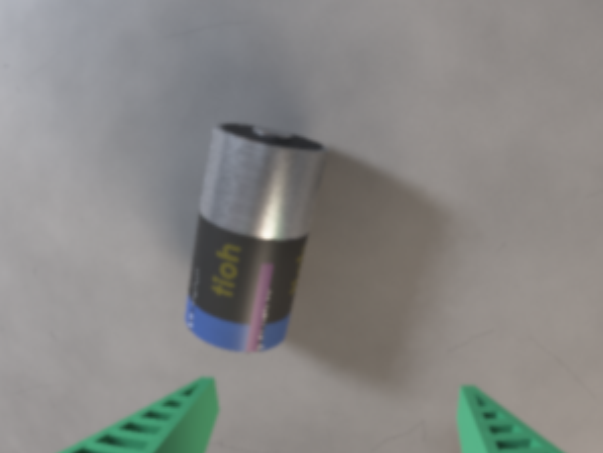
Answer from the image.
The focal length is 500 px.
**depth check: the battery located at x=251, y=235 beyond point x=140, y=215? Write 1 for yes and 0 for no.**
0

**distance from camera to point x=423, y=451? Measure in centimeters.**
18

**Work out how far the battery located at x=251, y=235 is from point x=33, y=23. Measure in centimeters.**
13

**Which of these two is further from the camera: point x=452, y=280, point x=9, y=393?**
point x=9, y=393

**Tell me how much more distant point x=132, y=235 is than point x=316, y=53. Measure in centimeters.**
3

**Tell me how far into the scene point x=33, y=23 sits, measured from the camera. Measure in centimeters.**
16

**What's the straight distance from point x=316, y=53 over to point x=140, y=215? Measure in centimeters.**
8

